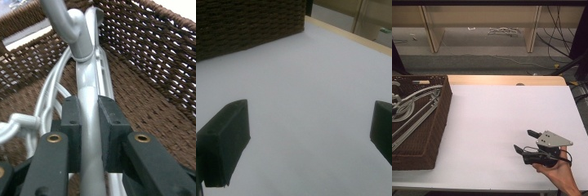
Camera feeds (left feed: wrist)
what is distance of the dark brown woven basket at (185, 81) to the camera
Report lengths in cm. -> about 23.3 centimeters
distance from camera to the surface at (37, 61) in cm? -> about 29.9 centimeters
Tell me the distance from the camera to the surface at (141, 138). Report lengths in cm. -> about 7.6 centimeters
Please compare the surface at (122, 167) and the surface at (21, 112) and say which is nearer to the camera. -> the surface at (122, 167)
